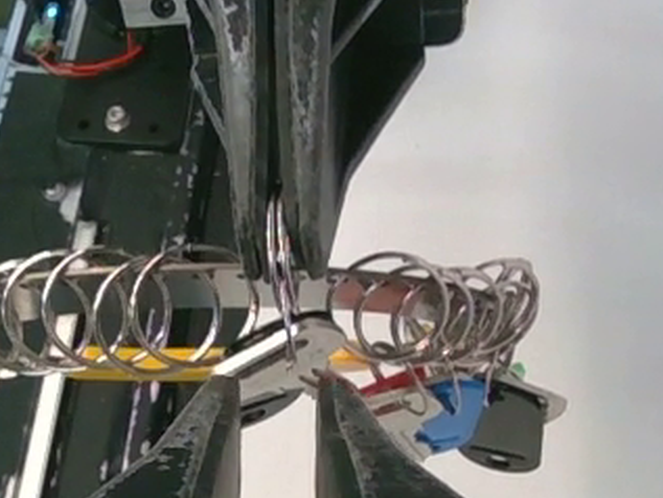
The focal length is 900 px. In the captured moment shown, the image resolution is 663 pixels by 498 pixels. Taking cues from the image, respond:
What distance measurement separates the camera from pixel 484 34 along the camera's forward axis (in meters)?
0.532

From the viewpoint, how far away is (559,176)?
49.1cm

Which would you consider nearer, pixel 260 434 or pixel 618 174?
pixel 260 434

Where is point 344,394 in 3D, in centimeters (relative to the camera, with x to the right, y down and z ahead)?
(0.2, 2.1, 13.1)

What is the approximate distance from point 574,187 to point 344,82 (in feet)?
1.097

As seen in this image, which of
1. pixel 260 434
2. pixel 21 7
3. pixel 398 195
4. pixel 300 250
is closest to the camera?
pixel 300 250

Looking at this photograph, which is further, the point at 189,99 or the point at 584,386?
the point at 189,99

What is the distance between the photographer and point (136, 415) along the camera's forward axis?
0.436 metres

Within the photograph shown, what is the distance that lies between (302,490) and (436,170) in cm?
18.6

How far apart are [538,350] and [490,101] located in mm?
148

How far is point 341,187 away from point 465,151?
343 mm

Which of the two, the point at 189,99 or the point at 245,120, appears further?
the point at 189,99

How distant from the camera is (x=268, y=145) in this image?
145 mm

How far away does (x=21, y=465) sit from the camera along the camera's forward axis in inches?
16.67

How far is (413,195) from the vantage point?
48.8cm

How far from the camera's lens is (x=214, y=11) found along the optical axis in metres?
0.149

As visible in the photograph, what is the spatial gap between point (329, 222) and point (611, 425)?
32.2cm

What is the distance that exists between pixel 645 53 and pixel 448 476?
26.9 cm

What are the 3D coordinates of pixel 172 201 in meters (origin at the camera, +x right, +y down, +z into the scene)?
(-0.087, -0.025, 0.486)

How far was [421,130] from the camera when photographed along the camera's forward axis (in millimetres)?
505

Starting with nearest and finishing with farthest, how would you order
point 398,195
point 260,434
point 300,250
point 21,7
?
point 300,250, point 260,434, point 398,195, point 21,7

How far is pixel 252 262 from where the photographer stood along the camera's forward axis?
0.476 feet

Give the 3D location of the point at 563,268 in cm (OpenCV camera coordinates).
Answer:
(11.8, 1.1, 46.7)
